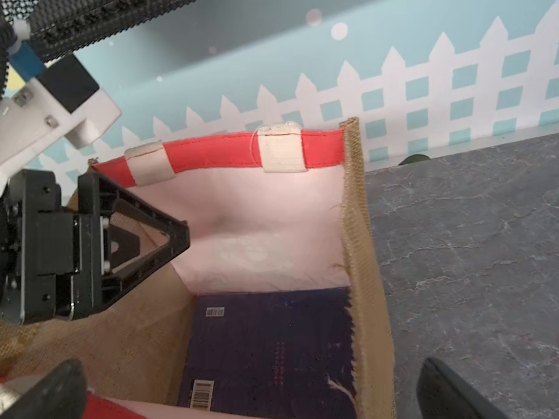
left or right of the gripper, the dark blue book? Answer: Right.
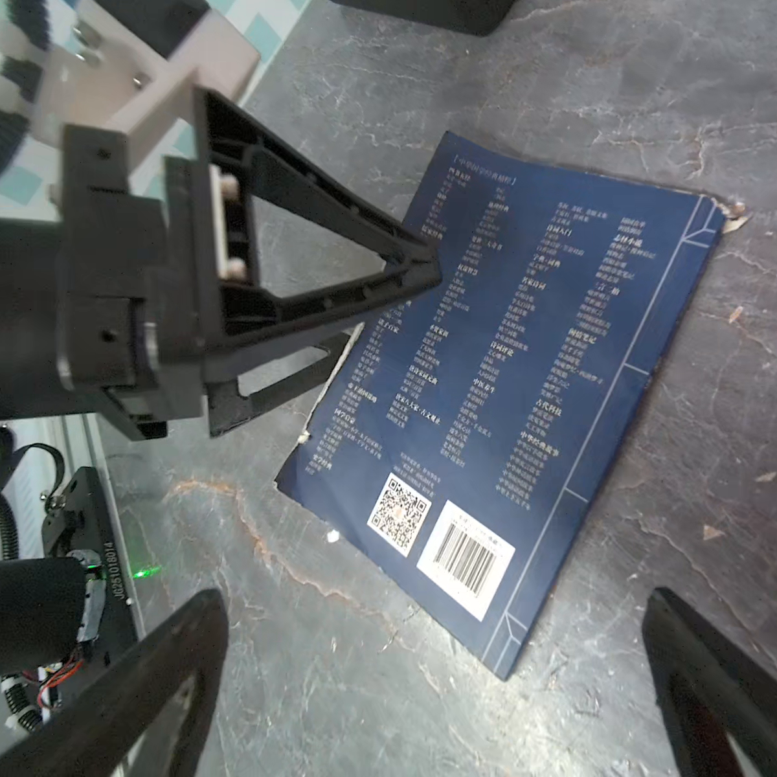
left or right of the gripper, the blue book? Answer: Right.
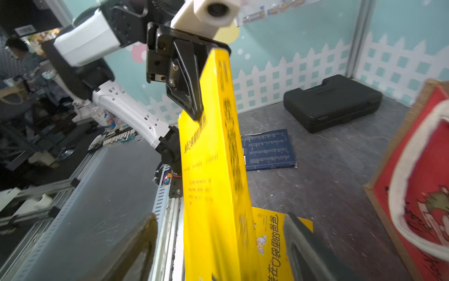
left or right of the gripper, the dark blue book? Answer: Right.
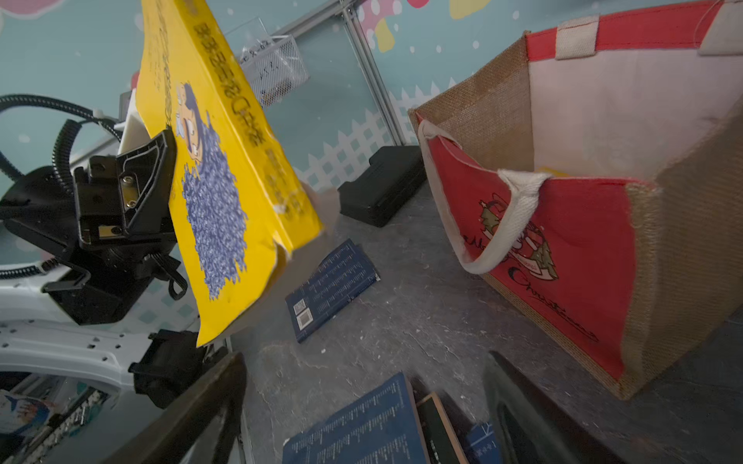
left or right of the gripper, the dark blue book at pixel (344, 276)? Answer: Left.
